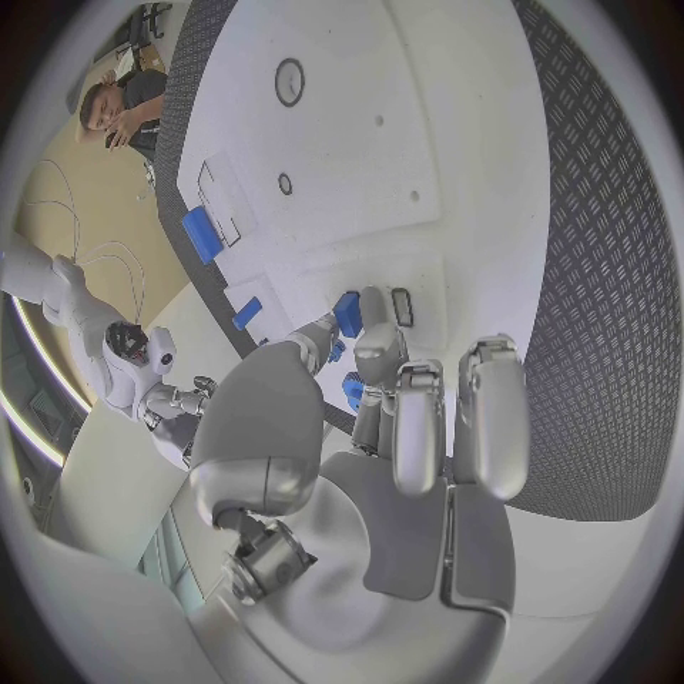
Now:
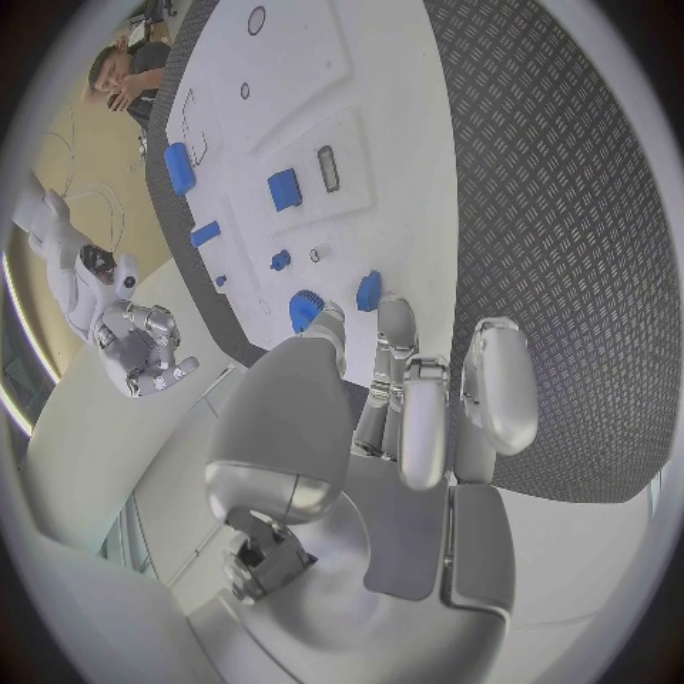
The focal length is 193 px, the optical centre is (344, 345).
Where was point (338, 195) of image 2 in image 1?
[411, 331]
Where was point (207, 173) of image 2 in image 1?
[238, 245]
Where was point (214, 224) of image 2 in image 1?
[254, 301]
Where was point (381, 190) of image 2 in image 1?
[455, 335]
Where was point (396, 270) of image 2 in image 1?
[457, 386]
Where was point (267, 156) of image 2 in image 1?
[321, 262]
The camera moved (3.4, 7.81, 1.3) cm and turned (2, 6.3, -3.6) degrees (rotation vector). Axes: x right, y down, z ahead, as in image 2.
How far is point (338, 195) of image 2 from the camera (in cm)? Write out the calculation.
Same point in image 1: (411, 331)
Lens distortion: too large to triangulate
Depth by eye ≈ 11.3 cm
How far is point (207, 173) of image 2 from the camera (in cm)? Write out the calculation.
Same point in image 1: (238, 245)
Lens distortion: too large to triangulate
Depth by eye ≈ 16.7 cm
